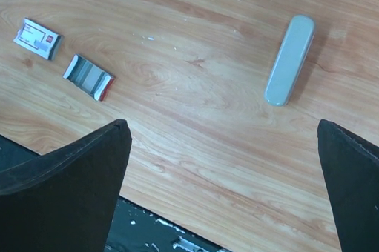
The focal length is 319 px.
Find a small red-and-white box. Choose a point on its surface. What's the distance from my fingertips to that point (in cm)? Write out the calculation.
Where the fingertips would meet: pixel (211, 126), depth ≈ 14.9 cm
Small red-and-white box: pixel (37, 38), depth ≈ 45.7 cm
Forward = object depth − fingertip depth = 45.7 − 14.9 = 30.8 cm
Right of the fingertips ≈ -26.3 cm
Down from the fingertips ≈ -9.0 cm
Distance = √(forward² + right² + down²) = √(30.8² + (-26.3)² + (-9.0)²) = 41.5 cm
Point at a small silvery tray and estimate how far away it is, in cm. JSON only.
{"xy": [89, 77], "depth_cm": 44.3}
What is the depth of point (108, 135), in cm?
12.0
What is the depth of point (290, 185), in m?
0.38
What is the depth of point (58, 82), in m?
0.46
